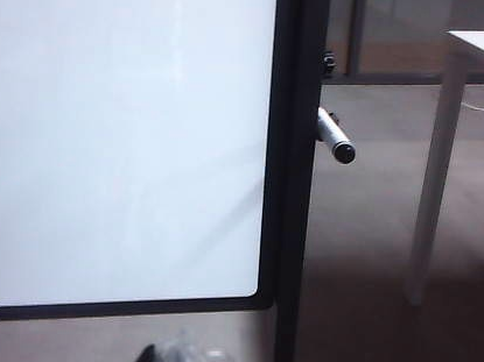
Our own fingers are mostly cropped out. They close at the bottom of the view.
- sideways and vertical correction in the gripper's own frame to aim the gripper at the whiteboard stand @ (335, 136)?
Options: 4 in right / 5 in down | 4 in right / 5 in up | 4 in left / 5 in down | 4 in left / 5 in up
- 4 in right / 5 in down
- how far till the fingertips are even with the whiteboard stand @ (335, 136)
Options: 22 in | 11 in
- 11 in
